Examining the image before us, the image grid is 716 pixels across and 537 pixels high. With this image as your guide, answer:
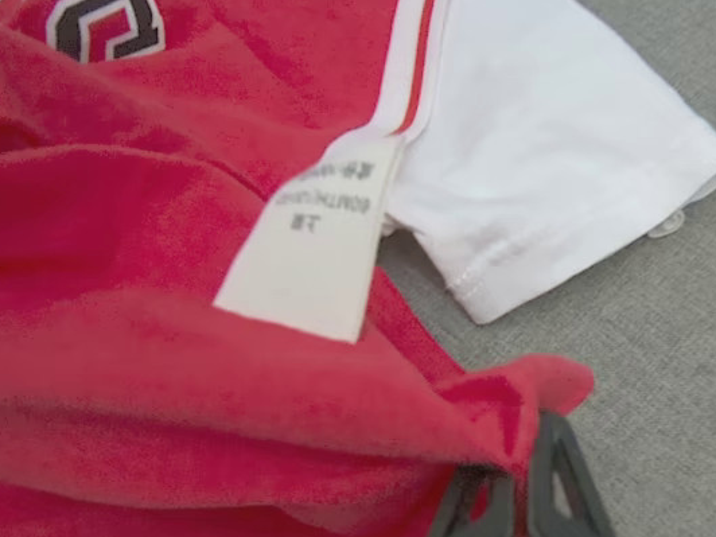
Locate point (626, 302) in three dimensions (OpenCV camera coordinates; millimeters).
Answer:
(72, 8, 170)

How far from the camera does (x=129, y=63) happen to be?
0.212 meters

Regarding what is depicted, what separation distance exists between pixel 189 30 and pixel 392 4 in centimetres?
6.3

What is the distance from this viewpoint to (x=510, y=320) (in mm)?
172

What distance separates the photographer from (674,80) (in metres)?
0.217

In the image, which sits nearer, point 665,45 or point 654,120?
point 654,120

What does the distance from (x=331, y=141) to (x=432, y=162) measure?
0.028 meters

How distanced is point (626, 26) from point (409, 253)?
12.5 cm

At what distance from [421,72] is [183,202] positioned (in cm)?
8.2

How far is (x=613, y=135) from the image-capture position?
0.173 m

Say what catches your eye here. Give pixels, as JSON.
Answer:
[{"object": "garment", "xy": [92, 279]}]

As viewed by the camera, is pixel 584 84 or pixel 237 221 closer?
pixel 237 221

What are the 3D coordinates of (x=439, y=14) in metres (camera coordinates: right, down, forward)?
(0.024, -0.073, 0.203)

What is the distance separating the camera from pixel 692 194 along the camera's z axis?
165 mm

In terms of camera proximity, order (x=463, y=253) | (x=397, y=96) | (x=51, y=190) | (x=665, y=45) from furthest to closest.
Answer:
1. (x=665, y=45)
2. (x=397, y=96)
3. (x=463, y=253)
4. (x=51, y=190)

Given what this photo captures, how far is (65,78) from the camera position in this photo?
16.1 cm

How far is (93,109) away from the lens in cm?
16.3

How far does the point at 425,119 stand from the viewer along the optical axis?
0.614ft
